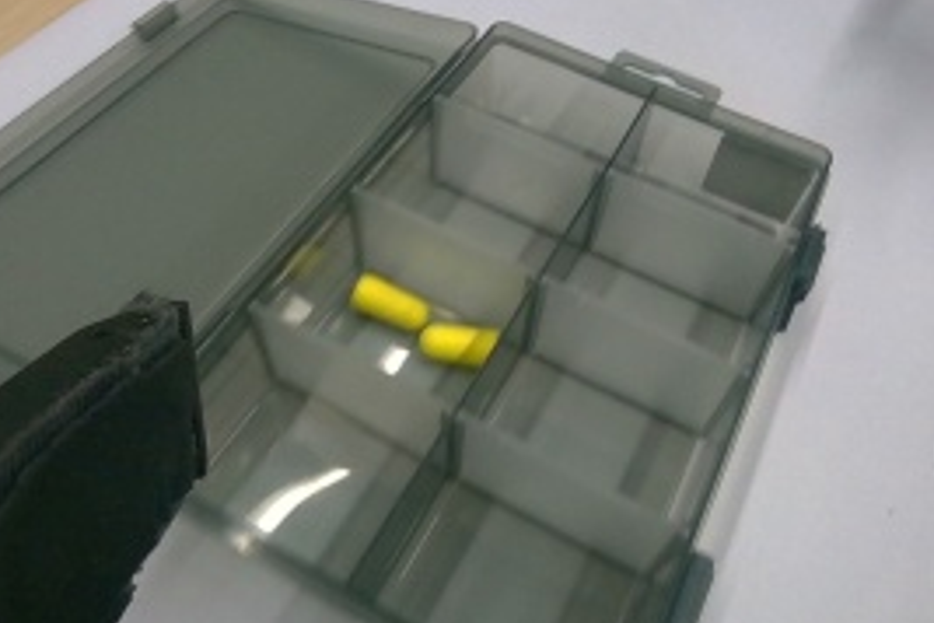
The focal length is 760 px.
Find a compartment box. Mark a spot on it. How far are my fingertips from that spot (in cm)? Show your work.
Where the fingertips would meet: at (568, 330), depth ≈ 11.4 cm
Compartment box: at (299, 148), depth ≈ 29.1 cm
Ahead = object depth - fingertip depth = 29.1 - 11.4 = 17.7 cm
Right of the fingertips ≈ -8.8 cm
Down from the fingertips ≈ -5.8 cm
Straight-line distance = sqrt(ahead^2 + right^2 + down^2) = sqrt(17.7^2 + (-8.8)^2 + (-5.8)^2) = 20.6 cm
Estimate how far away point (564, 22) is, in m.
0.35
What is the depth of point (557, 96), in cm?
29.0
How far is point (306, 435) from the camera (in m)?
0.23
